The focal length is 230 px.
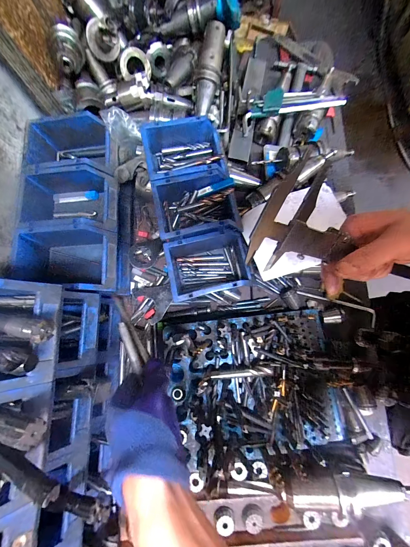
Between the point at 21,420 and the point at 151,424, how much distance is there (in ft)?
0.374

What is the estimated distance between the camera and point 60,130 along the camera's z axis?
1.401 ft

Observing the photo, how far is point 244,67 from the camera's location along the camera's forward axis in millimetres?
563

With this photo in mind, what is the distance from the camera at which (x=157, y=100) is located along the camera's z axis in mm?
469

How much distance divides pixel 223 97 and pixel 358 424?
69.7 centimetres

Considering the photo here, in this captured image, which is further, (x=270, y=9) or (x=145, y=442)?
(x=270, y=9)

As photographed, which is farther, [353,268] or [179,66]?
[179,66]

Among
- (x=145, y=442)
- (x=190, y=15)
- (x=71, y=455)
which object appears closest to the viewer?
(x=145, y=442)

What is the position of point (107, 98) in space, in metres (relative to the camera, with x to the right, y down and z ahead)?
(-0.201, -0.360, 0.464)

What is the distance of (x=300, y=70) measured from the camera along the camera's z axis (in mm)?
535

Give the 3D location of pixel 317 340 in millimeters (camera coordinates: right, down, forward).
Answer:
(216, 128, 434)

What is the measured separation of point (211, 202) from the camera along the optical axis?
421 mm

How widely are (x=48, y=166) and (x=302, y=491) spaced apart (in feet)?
2.155

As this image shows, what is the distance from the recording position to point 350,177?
1315 millimetres

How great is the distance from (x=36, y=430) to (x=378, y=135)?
1914 millimetres

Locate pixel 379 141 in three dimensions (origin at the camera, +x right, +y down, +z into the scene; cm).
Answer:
(106.5, -80.4, 137.8)

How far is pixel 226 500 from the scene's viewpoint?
1.185ft

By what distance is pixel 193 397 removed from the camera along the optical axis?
38.1cm

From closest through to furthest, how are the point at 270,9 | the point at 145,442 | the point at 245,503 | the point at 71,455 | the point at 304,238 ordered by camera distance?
the point at 145,442, the point at 304,238, the point at 71,455, the point at 245,503, the point at 270,9

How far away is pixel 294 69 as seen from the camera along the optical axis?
1.720ft

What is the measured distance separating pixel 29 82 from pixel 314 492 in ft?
2.580

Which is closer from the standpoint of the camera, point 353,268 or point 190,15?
point 353,268

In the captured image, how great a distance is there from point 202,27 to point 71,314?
658mm
